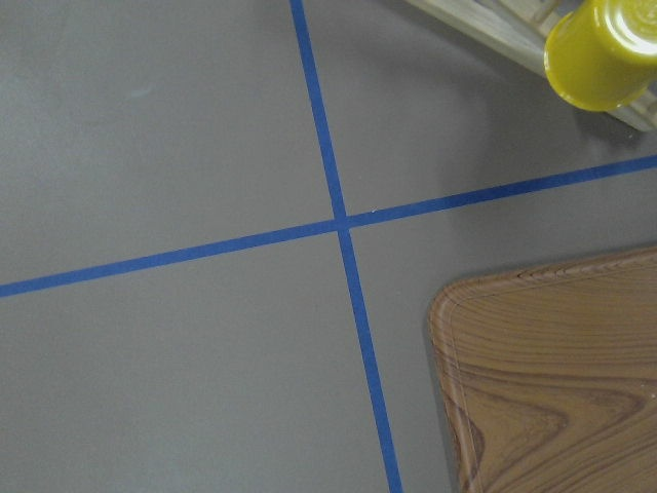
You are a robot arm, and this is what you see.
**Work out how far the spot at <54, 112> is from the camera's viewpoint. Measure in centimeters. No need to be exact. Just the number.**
39

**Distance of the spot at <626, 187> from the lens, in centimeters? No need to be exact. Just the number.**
37

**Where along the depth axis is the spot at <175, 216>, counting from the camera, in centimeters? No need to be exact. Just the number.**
39

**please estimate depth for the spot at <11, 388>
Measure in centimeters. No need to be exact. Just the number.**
38

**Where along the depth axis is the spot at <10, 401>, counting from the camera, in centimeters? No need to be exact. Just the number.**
38

